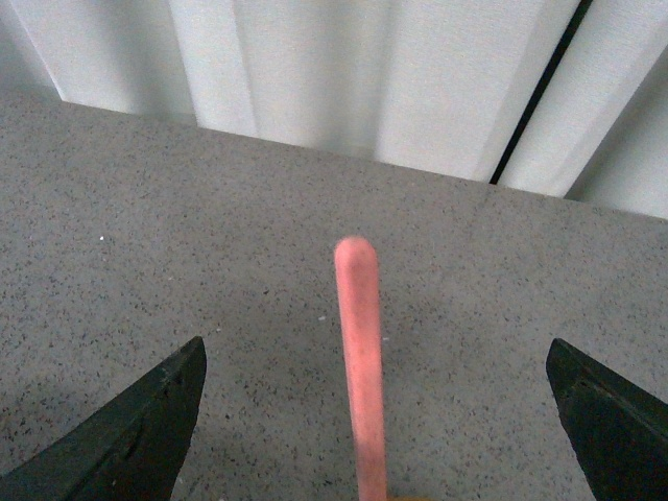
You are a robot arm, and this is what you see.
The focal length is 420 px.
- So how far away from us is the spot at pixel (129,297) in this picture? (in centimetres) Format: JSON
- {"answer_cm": 29.5}
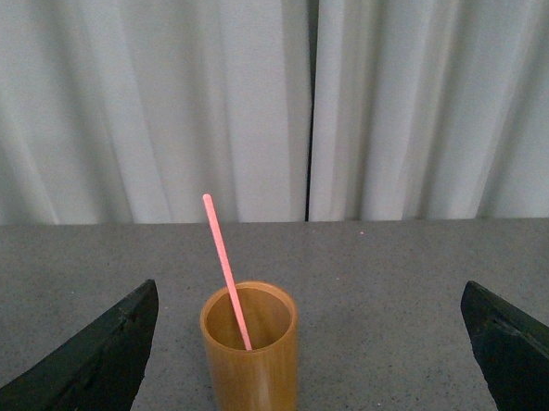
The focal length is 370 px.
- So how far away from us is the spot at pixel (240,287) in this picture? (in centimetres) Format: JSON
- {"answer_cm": 33.0}
